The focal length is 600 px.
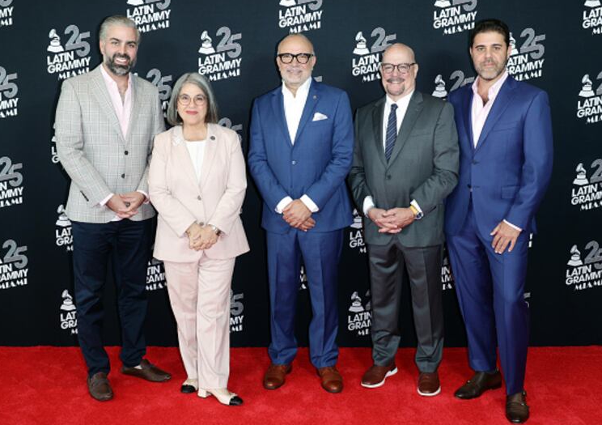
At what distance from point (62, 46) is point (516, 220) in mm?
3065

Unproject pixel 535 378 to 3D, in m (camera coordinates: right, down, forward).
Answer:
(1.45, 1.03, 3.69)

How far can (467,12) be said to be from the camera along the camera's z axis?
3.84 metres

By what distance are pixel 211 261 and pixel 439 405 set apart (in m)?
1.51

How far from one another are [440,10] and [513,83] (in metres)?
0.96

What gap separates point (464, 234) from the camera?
131 inches

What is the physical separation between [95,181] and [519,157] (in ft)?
7.52

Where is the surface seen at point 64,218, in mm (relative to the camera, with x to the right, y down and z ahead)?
(-1657, 45, 4188)

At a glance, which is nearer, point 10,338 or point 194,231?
point 194,231

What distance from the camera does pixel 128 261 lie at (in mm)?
3568

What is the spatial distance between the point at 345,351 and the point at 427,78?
194 cm

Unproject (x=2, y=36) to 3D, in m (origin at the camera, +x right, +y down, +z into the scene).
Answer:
(-1.98, -1.17, 3.97)

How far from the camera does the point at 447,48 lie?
12.8 feet

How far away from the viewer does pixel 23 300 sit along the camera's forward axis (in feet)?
14.1

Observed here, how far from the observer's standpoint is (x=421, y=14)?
3.87 metres

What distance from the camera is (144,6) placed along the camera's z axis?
392 cm

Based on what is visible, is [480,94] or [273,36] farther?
[273,36]

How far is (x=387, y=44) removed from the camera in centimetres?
390

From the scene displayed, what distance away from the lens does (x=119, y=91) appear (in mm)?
3402

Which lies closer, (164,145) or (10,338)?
(164,145)

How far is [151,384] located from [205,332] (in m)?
0.59
